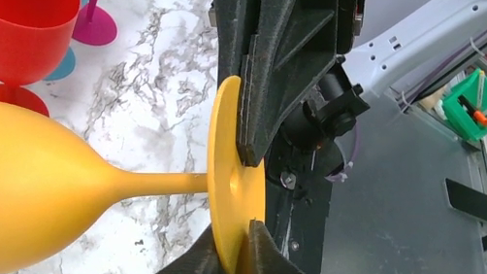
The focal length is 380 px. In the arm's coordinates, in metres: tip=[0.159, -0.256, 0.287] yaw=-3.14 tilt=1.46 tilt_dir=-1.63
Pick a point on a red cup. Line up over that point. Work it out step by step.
Red cup: pixel (16, 1)
Going straight down, the gripper lands at: (238, 228)
Error right in the picture ≈ -0.149 m
Error up in the picture ≈ 0.234 m
Picture right, in the arm's axes = (cos(yaw), sin(yaw)) = (cos(-3.14), sin(-3.14)) = (-1.000, -0.002)
Picture up, in the arm's axes = (-sin(yaw), cos(yaw)) = (0.002, -1.000)
Move = error right · picture right + error up · picture up = -0.149 · (-1.000, -0.002) + 0.234 · (0.002, -1.000) = (0.149, -0.234) m
New position = tip + move = (0.159, -0.256) + (0.149, -0.234) = (0.308, -0.490) m
Distance to move = √(0.149² + (-0.234)²) = 0.277 m
Lined up to begin with (within 0.02 m)? 0.277 ≥ 0.02, so no
